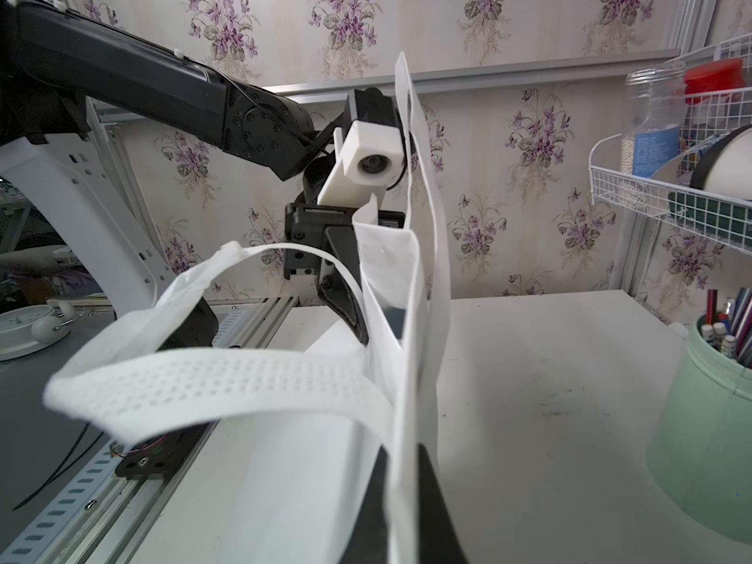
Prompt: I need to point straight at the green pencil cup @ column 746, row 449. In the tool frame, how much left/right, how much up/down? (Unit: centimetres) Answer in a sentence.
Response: It's 27.0 cm to the right and 13.2 cm down in the gripper's frame.

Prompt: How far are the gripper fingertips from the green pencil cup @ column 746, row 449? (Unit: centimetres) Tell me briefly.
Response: About 31.8 cm straight-line.

